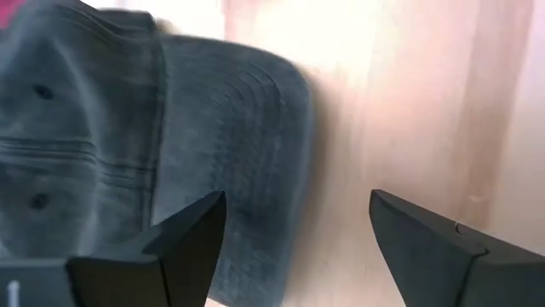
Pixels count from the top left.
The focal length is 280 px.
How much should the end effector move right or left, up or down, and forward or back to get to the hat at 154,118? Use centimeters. 7.0cm left / 2.6cm up / 3.9cm forward
